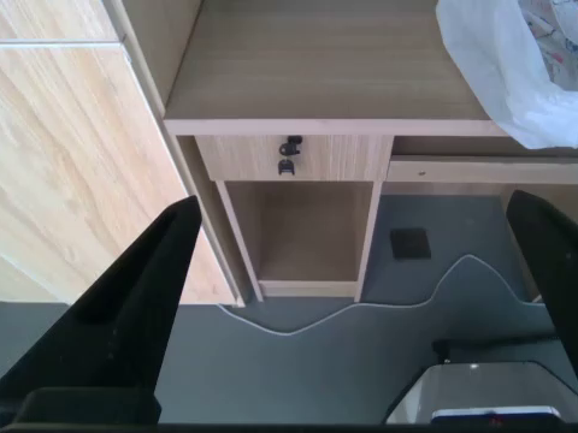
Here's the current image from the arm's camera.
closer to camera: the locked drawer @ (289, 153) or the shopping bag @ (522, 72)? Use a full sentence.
Between the locked drawer @ (289, 153) and the shopping bag @ (522, 72), the one more in the foreground is the shopping bag.
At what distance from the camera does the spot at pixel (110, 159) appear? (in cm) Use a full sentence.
From the lens, the spot at pixel (110, 159) is about 63.3 centimetres away.
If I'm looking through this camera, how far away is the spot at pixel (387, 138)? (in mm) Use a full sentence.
The spot at pixel (387, 138) appears at a camera distance of 593 millimetres.
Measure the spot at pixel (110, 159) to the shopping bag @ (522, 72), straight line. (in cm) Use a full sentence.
Taking depth into account, the spot at pixel (110, 159) and the shopping bag @ (522, 72) are 59.2 centimetres apart.
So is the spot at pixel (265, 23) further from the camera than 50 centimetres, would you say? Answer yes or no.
yes
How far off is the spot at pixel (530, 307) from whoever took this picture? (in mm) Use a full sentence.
The z-distance from the camera to the spot at pixel (530, 307) is 1102 millimetres.
